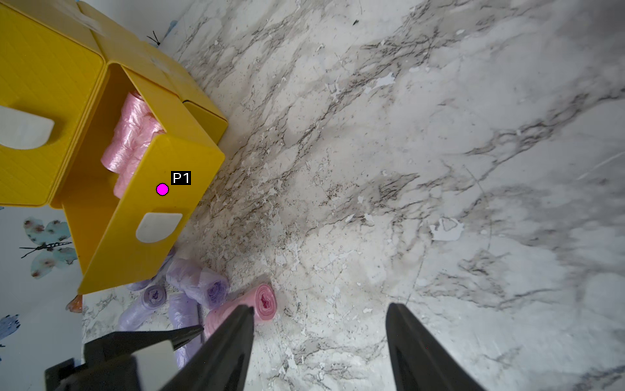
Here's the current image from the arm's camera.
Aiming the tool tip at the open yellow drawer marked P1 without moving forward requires 14.3 centimeters to the left and 0.0 centimeters up.
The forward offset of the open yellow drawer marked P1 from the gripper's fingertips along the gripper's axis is 12.0 centimeters.
